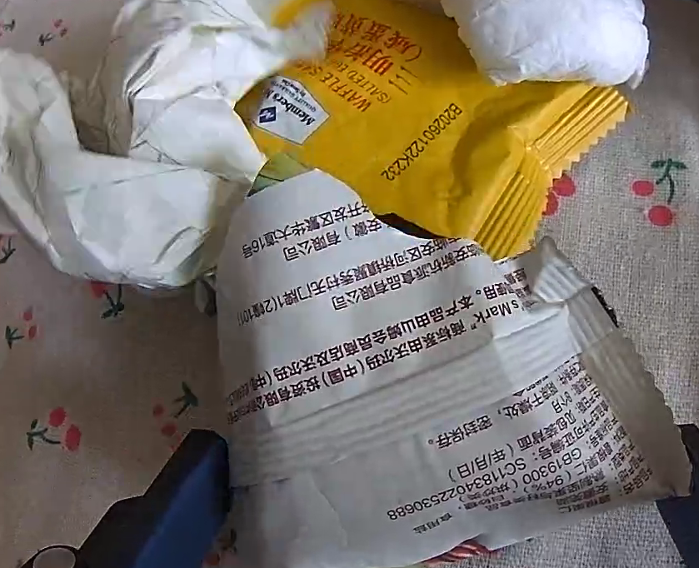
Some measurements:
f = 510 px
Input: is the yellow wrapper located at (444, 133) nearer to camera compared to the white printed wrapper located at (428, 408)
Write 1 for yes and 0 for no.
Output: 0
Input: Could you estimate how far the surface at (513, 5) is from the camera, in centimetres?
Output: 10.6 cm
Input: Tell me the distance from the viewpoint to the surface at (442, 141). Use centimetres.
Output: 12.3 cm
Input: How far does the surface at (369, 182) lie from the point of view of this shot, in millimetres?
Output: 123 mm
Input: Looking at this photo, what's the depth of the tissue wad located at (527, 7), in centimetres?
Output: 10.6 cm
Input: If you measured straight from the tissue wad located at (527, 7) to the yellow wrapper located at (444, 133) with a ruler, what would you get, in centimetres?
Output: 3.2 cm
